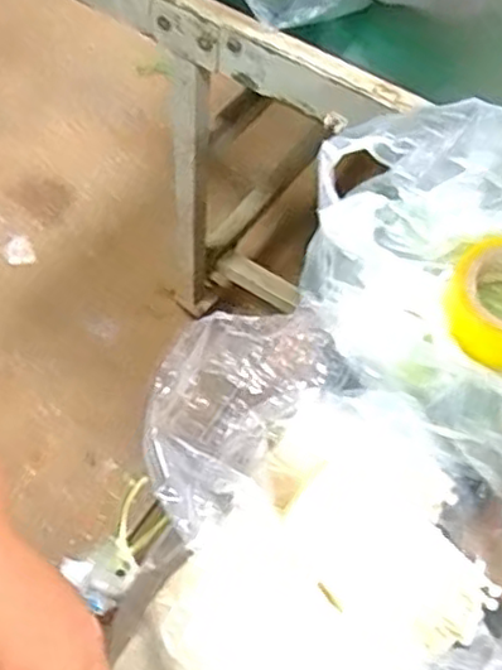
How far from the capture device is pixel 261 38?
97.0 cm

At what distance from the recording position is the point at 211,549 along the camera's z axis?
1.617 ft

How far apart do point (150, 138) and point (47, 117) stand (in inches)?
11.67

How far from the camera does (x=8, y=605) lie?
1.313ft

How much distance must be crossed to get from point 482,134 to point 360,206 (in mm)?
136

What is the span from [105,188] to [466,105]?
1.201 m

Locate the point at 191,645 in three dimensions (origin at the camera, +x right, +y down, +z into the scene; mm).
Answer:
(-35, 182, 478)

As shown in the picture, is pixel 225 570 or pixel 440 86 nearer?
pixel 225 570

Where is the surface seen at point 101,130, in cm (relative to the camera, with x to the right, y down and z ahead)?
(-35.6, -48.7, 185.3)

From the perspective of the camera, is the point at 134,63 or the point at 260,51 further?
the point at 134,63

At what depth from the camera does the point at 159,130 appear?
1.788 metres

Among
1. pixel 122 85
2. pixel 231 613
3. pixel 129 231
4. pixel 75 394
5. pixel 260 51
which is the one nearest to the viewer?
pixel 231 613

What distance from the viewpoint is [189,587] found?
488mm

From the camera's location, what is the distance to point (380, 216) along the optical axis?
77.0 centimetres

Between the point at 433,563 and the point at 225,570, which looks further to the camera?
the point at 433,563

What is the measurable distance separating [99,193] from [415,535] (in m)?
1.349

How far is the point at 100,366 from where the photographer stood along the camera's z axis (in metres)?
1.555

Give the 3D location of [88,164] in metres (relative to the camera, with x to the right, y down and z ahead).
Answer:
(-0.376, -0.395, 1.807)

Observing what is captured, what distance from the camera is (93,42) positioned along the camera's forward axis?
1.997m

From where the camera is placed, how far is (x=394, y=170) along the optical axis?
2.478 ft

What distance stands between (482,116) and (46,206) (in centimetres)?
126.7

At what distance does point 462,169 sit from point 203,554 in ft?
1.427

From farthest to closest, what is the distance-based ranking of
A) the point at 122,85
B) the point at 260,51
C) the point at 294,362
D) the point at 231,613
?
the point at 122,85 → the point at 260,51 → the point at 294,362 → the point at 231,613
